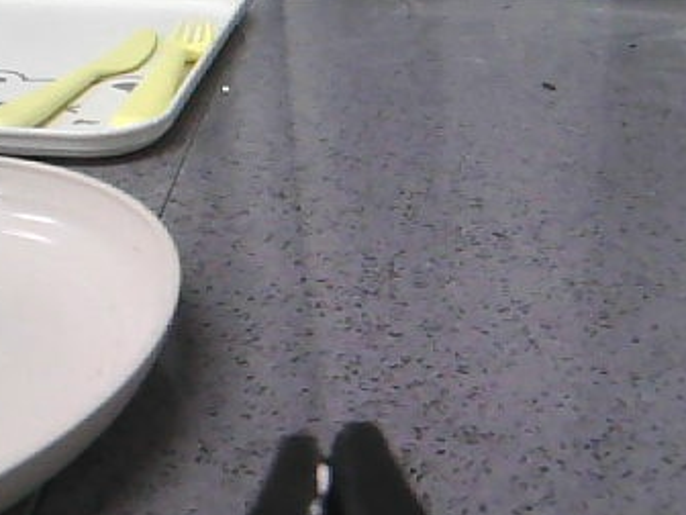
the point at x=627, y=31 depth (cm) ... 61.0
greater camera distance (the point at x=346, y=82, the point at x=160, y=172) ... point at x=346, y=82
viewer distance to the point at x=468, y=52 (cm) ... 56.9
the point at x=331, y=419 to the point at x=205, y=313 dist (cm) ... 6.6
the point at x=205, y=313/the point at x=331, y=419 closer to camera ... point at x=331, y=419
the point at x=158, y=411 distance from viewpoint (cm) ... 26.5
